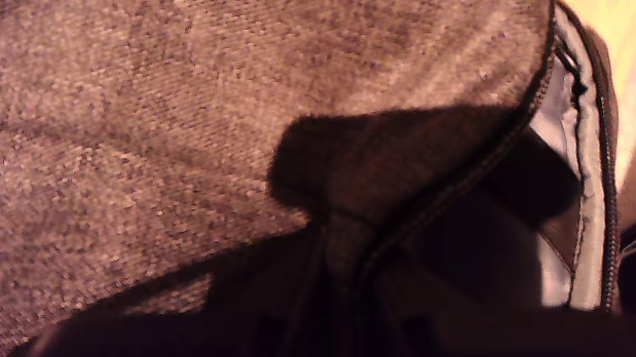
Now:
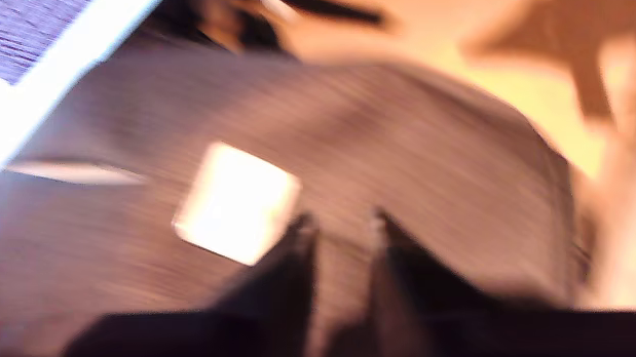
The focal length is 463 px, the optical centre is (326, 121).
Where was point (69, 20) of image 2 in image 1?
out of view
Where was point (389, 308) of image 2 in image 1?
on the gripper
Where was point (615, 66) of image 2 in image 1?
out of view
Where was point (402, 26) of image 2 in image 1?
out of view
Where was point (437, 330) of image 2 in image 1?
on the gripper
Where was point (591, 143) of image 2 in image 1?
[629, 9]
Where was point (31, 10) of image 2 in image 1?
out of view
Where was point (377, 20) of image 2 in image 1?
out of view
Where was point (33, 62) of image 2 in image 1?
out of view
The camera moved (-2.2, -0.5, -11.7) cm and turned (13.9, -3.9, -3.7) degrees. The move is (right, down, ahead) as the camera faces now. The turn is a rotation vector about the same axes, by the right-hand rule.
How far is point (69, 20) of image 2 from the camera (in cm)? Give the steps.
Same point in image 1: out of view, so can't triangulate
Depth by eye ≈ 48.6 cm
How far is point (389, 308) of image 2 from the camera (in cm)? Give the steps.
Same point in image 1: it moves with the camera, so can't triangulate
Depth by eye ≈ 10.5 cm
